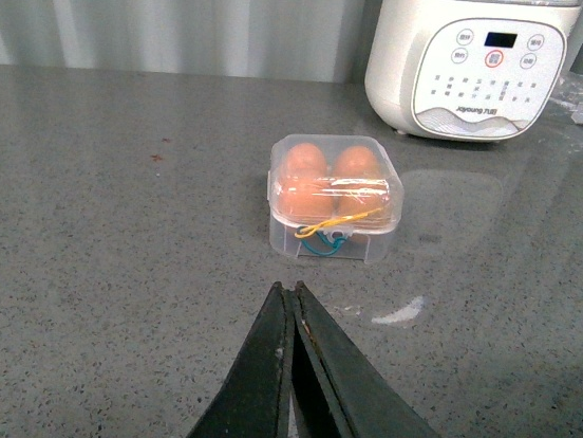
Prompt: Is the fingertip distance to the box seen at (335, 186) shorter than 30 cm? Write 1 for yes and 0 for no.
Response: 1

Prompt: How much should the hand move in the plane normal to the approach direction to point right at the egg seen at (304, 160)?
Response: right 4.0 cm; down 6.7 cm

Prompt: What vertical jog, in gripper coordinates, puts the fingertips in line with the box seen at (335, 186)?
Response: down 6.8 cm

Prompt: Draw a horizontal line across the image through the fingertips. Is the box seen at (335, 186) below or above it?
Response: above

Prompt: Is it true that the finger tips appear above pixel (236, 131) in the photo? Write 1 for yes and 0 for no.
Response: 0

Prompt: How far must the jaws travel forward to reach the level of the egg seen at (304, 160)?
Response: 23.6 cm

